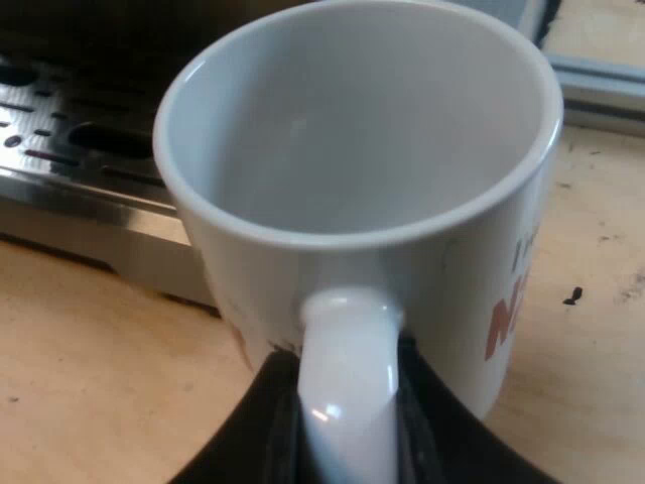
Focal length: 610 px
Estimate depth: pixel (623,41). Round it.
Close to 44cm.
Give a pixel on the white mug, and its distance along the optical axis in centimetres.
(353,151), 17cm
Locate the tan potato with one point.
The camera can't see the tan potato from here.
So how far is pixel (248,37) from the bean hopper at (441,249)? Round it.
There isn't a bean hopper in this view.
